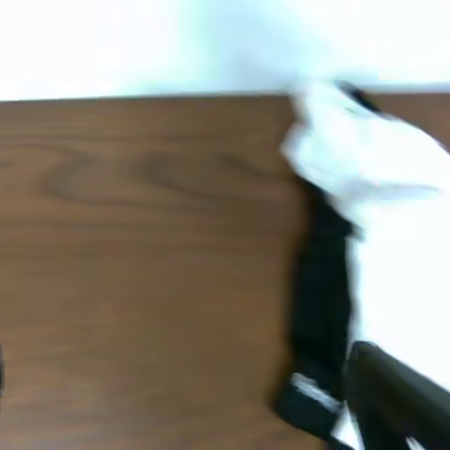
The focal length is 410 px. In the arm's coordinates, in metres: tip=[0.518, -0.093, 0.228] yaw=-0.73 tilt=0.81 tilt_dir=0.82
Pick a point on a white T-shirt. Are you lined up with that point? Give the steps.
White T-shirt: at (416, 214)
Where the gripper would land, going straight down: (168, 383)
Offset right in the image ≈ 0.193 m
Offset up in the image ≈ 0.123 m
Image right, in the arm's axes = (cos(yaw), sin(yaw)) = (cos(-0.73), sin(-0.73)) = (0.745, -0.667)
Image up, in the arm's axes = (-sin(yaw), cos(yaw)) = (0.667, 0.745)
Move = offset right * image right + offset up * image up = 0.193 * (0.745, -0.667) + 0.123 * (0.667, 0.745) = (0.226, -0.037) m
New position = tip + move = (0.518, -0.093) + (0.226, -0.037) = (0.744, -0.130) m
Distance to move = sqrt(0.226^2 + (-0.037)^2) = 0.229 m
Lined up (within 0.02 m)? 0.229 >= 0.02, so no
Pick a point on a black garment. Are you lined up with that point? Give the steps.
Black garment: at (320, 300)
Where the gripper would land, going straight down: (168, 383)
Offset right in the image ≈ 0.122 m
Offset up in the image ≈ 0.063 m
Image right, in the arm's axes = (cos(yaw), sin(yaw)) = (cos(-0.73), sin(-0.73)) = (0.745, -0.667)
Image up, in the arm's axes = (-sin(yaw), cos(yaw)) = (0.667, 0.745)
Move = offset right * image right + offset up * image up = 0.122 * (0.745, -0.667) + 0.063 * (0.667, 0.745) = (0.133, -0.034) m
New position = tip + move = (0.518, -0.093) + (0.133, -0.034) = (0.651, -0.127) m
Distance to move = sqrt(0.133^2 + (-0.034)^2) = 0.137 m
Lined up (within 0.02 m)? 0.137 >= 0.02, so no
